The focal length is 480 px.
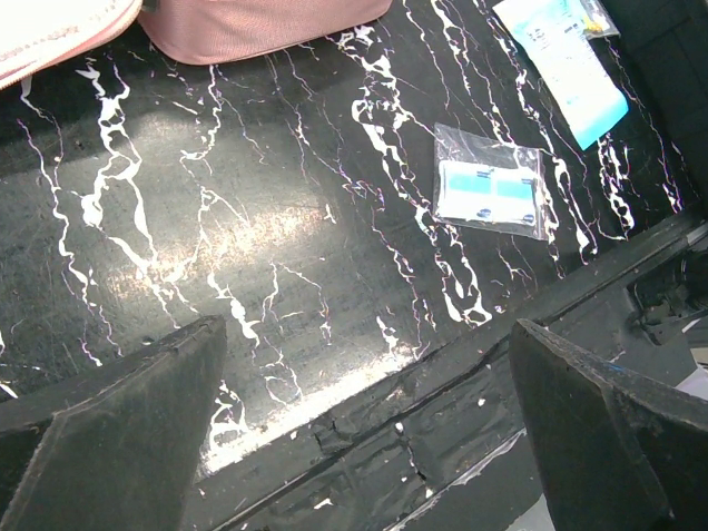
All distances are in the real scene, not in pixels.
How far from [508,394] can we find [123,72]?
385 mm

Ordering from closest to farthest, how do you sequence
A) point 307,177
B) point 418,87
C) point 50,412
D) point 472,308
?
point 50,412 → point 307,177 → point 472,308 → point 418,87

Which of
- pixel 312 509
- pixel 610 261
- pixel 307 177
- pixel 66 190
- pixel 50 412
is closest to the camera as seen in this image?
pixel 50 412

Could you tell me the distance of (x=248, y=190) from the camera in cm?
35.2

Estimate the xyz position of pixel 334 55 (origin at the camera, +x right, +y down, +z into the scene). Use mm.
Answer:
(-16, -177, 406)

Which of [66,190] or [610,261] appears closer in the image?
[66,190]

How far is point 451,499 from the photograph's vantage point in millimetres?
360

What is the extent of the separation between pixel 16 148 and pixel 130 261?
95mm

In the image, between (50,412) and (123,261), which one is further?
(123,261)

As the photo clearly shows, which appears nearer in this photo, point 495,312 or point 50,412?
point 50,412

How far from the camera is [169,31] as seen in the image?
0.323 metres

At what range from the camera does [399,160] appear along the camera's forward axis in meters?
0.408

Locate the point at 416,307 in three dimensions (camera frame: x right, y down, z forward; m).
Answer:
(0.051, 0.034, 0.386)

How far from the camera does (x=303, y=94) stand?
386 mm

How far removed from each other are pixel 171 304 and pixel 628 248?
45.3cm

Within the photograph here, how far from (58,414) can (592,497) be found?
96mm

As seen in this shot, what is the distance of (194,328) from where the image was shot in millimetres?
129

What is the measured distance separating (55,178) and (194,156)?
0.086 metres

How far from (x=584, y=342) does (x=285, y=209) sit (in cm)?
30.9

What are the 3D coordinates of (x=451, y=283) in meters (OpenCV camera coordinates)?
(0.083, 0.015, 0.404)

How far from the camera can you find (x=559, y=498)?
0.107m

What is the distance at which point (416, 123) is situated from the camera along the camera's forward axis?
42.5 centimetres

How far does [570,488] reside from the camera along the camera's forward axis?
10.2cm
